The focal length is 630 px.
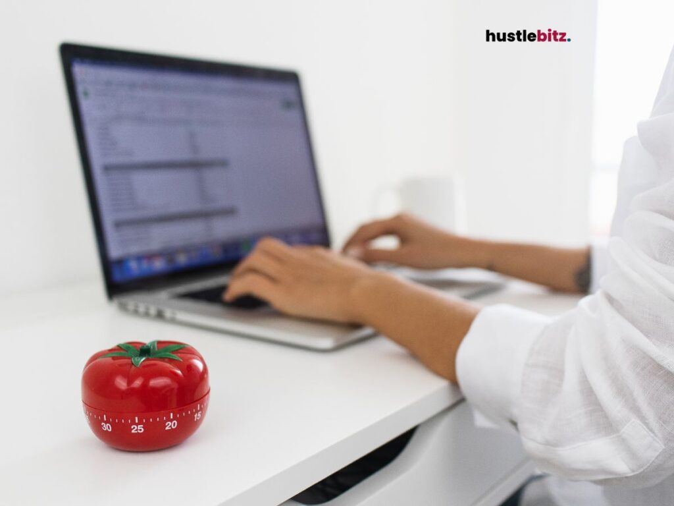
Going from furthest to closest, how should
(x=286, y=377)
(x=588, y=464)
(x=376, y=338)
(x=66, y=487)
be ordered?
(x=376, y=338), (x=286, y=377), (x=588, y=464), (x=66, y=487)

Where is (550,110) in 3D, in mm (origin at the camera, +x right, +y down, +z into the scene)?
(505, -337, 1502)

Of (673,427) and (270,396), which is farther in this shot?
(270,396)

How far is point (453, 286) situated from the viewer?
859 millimetres

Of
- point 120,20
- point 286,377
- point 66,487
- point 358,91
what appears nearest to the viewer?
point 66,487

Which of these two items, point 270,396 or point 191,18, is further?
point 191,18

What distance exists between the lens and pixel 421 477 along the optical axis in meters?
0.50

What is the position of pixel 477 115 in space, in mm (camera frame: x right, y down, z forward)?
(363, -354, 1638)

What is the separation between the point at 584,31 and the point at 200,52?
2.41ft

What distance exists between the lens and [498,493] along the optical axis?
614 mm

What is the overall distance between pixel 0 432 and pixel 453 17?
1495 millimetres

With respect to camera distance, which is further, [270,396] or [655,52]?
[655,52]

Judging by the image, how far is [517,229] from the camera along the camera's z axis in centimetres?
161

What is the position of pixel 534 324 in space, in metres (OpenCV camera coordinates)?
(0.16, 0.06, 0.52)

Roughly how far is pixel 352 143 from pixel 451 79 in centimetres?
46

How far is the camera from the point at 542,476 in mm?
689

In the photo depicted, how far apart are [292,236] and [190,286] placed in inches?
8.9

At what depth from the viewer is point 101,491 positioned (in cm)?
35

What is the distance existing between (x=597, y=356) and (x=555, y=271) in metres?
0.42

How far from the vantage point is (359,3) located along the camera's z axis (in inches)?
53.1

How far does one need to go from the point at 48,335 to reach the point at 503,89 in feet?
4.12

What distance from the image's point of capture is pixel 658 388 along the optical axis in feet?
1.37

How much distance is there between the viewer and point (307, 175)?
41.8 inches
